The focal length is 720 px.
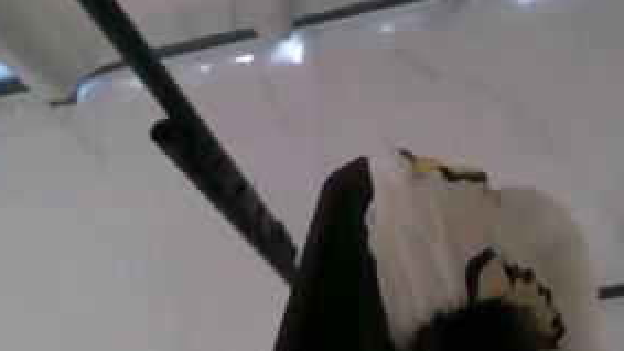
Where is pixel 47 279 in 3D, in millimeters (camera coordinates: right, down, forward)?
(-553, 219, 1494)

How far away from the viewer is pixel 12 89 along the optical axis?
1.786 meters

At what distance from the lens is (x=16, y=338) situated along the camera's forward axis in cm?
144.3

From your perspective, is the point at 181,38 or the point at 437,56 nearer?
the point at 437,56

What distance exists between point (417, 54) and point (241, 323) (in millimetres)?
654

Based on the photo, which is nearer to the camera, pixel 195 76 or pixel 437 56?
pixel 437 56

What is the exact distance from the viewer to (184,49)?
1677mm

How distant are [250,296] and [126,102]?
612mm

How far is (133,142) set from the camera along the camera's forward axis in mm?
1608

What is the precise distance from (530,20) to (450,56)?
0.173m

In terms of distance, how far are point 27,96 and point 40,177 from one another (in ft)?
0.858

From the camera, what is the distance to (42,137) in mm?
1699

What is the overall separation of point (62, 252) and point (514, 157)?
3.099 ft

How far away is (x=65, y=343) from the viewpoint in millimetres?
1401

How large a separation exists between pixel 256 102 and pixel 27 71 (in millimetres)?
530

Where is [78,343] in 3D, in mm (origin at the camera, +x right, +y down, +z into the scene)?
(-457, 330, 1392)

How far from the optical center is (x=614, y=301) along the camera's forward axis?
3.689 ft

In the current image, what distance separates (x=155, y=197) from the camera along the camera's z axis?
1514 millimetres

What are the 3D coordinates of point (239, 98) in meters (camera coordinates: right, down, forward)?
(-0.158, -0.168, 1.583)

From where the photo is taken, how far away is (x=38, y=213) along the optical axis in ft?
5.224
